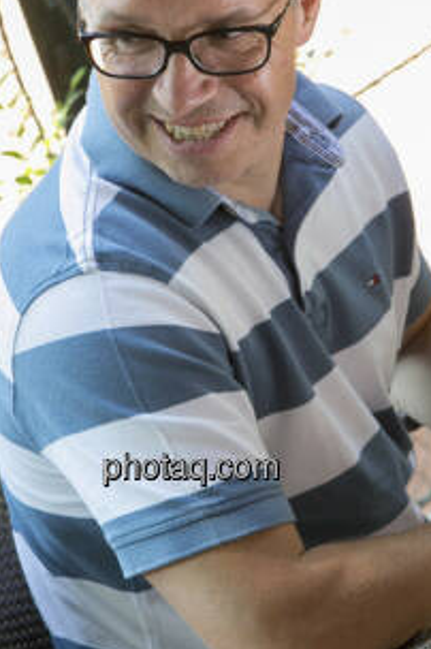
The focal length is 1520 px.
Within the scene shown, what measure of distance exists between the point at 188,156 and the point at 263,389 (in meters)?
0.24

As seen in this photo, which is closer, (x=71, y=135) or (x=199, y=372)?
(x=199, y=372)

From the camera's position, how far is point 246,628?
130 cm

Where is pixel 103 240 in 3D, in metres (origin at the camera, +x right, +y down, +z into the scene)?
(-0.11, -0.08, 1.42)

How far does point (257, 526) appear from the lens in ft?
4.34

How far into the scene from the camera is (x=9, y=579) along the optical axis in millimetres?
1649

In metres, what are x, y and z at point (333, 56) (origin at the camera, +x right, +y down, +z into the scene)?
(0.26, -0.59, 3.32)

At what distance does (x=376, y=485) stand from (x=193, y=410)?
0.36 metres

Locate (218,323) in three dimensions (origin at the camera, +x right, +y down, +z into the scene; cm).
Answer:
(0, 0, 145)

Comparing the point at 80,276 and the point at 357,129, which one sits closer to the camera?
the point at 80,276

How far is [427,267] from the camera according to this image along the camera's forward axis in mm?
1955

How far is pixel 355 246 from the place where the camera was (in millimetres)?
1735

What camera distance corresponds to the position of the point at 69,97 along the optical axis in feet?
8.73

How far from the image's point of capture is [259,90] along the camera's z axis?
59.9 inches

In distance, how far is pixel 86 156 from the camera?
1.55 metres

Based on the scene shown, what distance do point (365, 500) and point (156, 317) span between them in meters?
0.38

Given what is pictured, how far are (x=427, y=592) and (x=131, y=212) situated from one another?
0.45 m

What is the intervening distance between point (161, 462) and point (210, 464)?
0.04 m

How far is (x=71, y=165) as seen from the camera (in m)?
1.55

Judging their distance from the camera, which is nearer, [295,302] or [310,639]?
[310,639]

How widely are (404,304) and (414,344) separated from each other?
0.29 feet
